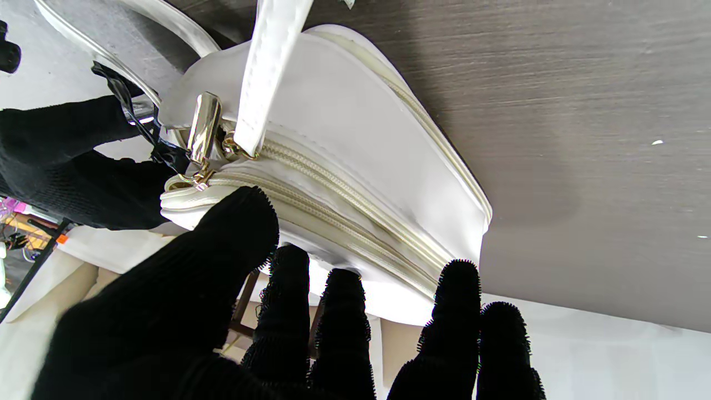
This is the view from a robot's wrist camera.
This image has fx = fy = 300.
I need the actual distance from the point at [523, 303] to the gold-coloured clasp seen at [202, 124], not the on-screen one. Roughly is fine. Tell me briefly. Roughly 52 cm.
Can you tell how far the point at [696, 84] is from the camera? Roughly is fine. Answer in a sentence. Its depth is about 13 cm.
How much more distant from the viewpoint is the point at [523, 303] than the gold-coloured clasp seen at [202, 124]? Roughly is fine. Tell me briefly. 35 cm behind.
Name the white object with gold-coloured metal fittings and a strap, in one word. Bag
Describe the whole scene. A white bag with pale zips and shiny gold-coloured hardware rests against a grey-brown surface with a faint grain. Black, fuzzy-looking fingers reach in from the bottom and left of the picture. Part of a room, with pale surfaces and some small colourful items, shows at the left and bottom edges.
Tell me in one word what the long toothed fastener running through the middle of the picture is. Zip
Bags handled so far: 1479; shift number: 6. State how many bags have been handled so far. So far, 1479 bags have been handled.
